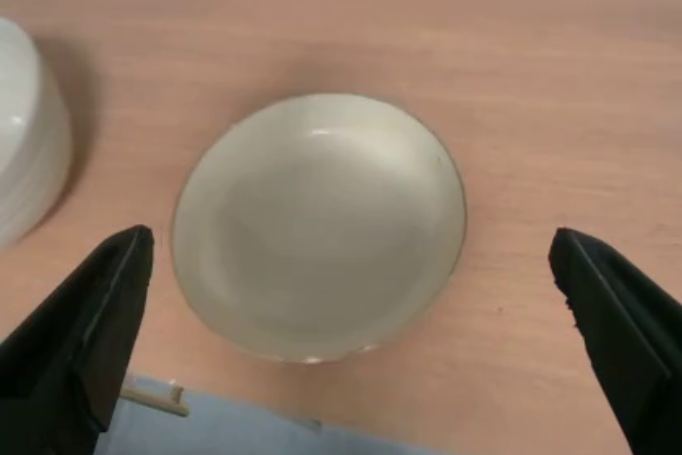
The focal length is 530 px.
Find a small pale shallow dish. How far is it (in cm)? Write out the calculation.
Location: (320, 215)
Edges: (206, 324), (428, 131)
Apparent size = √((428 - 206)² + (324 - 131)²) = 294 px
Actual size ≈ 14.3 cm
Depth = focal length × actual size / apparent size = 530 × 14.3 / 294 = 25.8 cm
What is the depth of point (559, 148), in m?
0.272
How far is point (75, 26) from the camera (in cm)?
38.7
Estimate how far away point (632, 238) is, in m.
0.248
